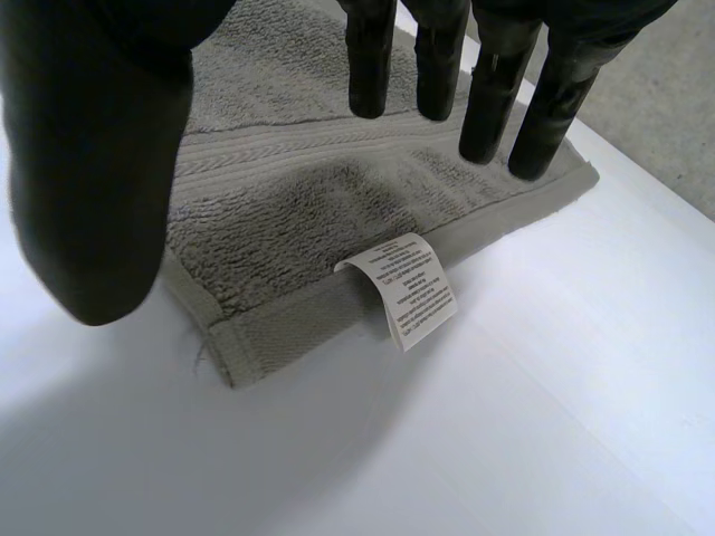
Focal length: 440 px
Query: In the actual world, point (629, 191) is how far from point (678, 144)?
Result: 13.4 cm.
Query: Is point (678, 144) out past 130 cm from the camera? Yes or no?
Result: No.
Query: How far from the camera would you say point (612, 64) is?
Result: 56.6 cm.
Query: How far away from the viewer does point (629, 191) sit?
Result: 49.9 cm.
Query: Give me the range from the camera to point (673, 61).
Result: 53.2 cm.
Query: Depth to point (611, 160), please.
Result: 54.9 cm.
